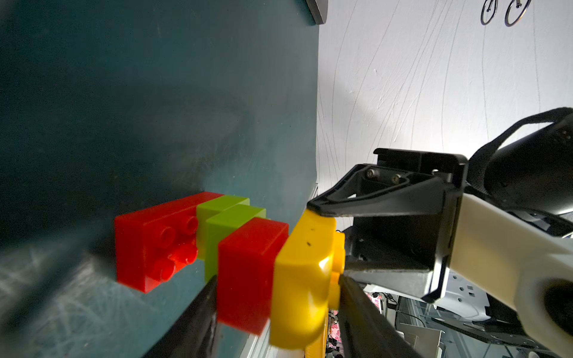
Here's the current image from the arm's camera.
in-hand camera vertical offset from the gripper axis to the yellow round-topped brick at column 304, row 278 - 26 mm up
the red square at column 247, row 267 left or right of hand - Left
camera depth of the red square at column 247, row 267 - 71 mm
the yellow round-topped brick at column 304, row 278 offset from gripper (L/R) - 7 mm to the right
